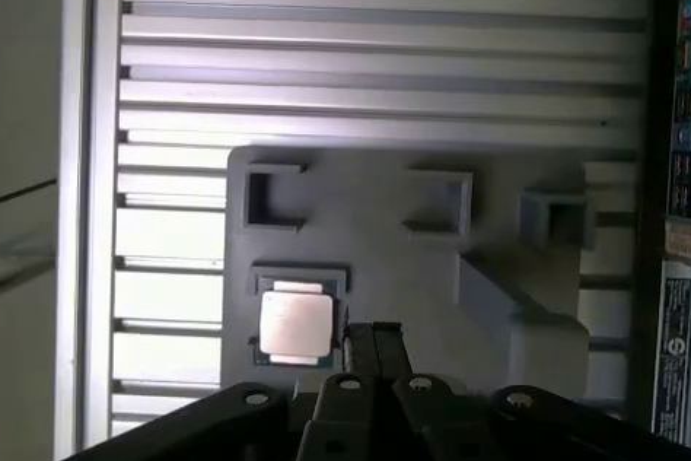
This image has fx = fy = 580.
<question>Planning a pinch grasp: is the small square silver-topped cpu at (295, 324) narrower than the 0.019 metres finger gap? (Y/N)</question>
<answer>N</answer>
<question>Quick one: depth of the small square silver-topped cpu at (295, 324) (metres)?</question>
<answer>About 0.338 metres</answer>
